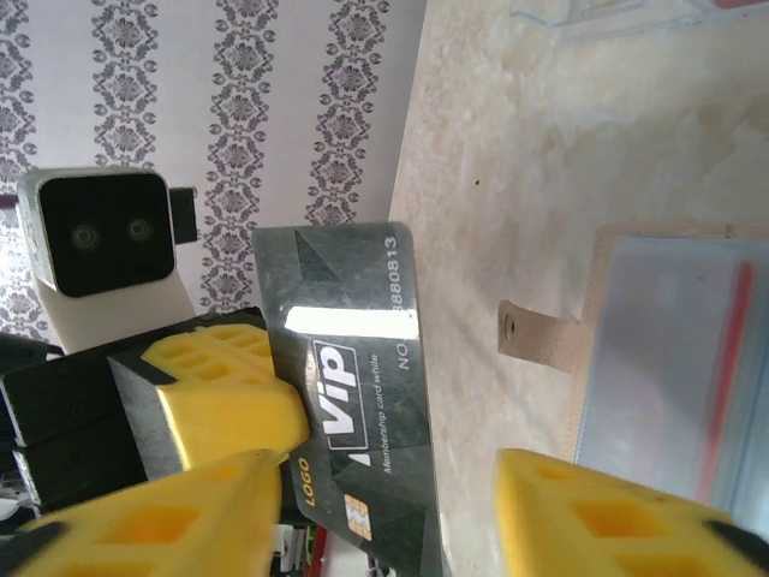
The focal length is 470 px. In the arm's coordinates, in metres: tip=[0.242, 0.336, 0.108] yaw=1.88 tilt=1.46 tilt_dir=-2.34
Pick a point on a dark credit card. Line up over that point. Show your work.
Dark credit card: at (356, 386)
Going straight down, the gripper lands at: (752, 491)
Offset right in the picture ≈ -0.006 m
Offset up in the picture ≈ 0.020 m
Picture right, in the arm's axes = (cos(yaw), sin(yaw)) = (cos(1.88), sin(1.88)) = (-0.304, 0.953)
Picture up, in the arm's axes = (-sin(yaw), cos(yaw)) = (-0.953, -0.304)
Move = offset right × picture right + offset up × picture up = -0.006 × (-0.304, 0.953) + 0.020 × (-0.953, -0.304) = (-0.017, -0.012) m
New position = tip + move = (0.242, 0.336) + (-0.017, -0.012) = (0.225, 0.324) m
Distance to move = √((-0.017)² + (-0.012)²) = 0.021 m
Lined up already (within 0.02 m)? 0.021 ≥ 0.02, so no
